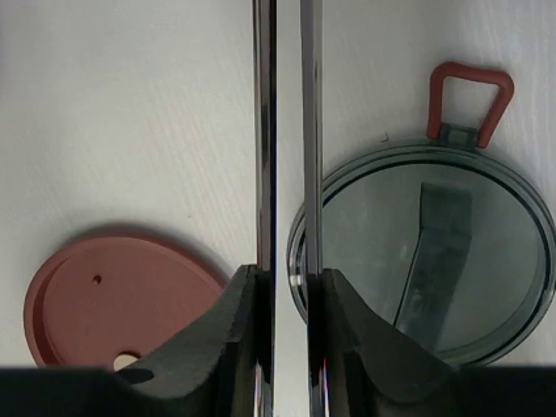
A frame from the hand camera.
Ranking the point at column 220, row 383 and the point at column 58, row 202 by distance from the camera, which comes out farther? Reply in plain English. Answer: That would be the point at column 58, row 202.
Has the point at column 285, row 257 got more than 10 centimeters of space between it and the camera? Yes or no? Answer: Yes
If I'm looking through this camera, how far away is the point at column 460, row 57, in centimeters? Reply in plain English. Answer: Somewhere near 23.5 centimeters.
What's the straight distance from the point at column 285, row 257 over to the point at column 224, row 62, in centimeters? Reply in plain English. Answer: Somewhere around 11.3 centimeters.
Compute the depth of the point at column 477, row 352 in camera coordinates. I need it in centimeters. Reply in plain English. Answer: 29.0 centimeters.
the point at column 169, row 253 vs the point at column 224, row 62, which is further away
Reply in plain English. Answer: The point at column 169, row 253, I'd say.
